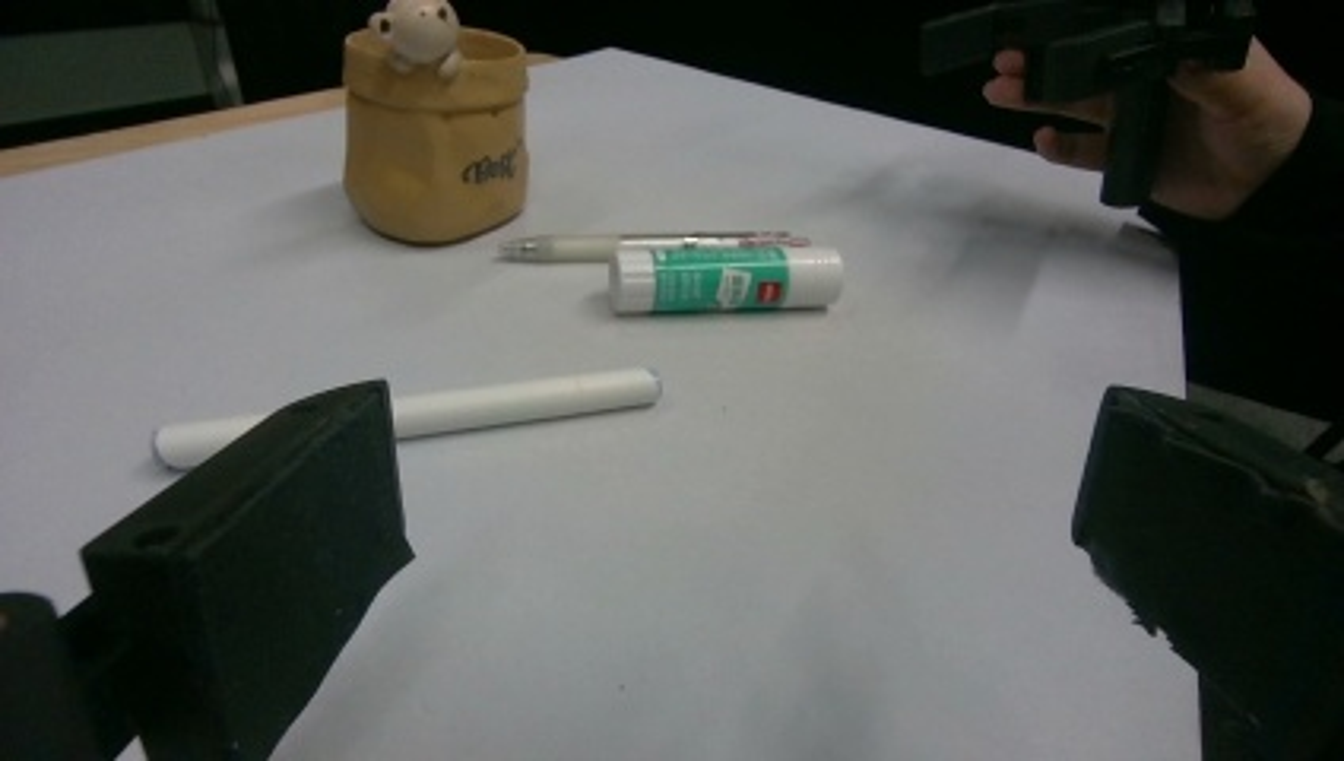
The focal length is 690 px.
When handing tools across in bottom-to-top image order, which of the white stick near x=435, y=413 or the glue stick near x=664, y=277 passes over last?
the glue stick
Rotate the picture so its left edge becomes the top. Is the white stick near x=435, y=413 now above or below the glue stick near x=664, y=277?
above
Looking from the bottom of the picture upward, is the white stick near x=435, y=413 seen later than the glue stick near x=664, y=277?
no
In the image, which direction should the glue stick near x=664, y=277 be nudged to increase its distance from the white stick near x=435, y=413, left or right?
right
